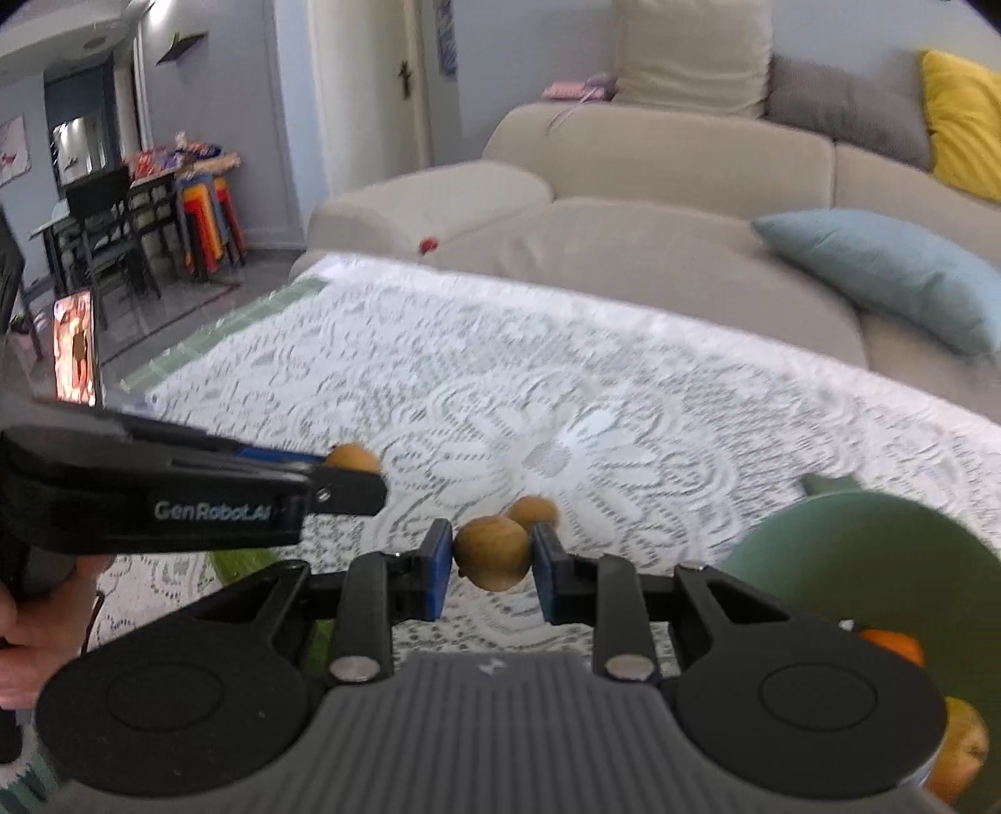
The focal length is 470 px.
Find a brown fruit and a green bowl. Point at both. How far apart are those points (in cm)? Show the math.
Brown fruit: pixel (492, 549), depth ≈ 13.5 cm
Green bowl: pixel (877, 561), depth ≈ 16.0 cm
Offset across the image ≈ 18.6 cm
Depth offset = 16.0 - 13.5 = 2.5 cm
Distance = sqrt(offset across the image^2 + depth offset^2) = sqrt(18.6^2 + 2.5^2) = 18.8 cm
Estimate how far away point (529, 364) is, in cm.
42.2
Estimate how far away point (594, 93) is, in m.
1.101
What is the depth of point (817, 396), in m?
0.358
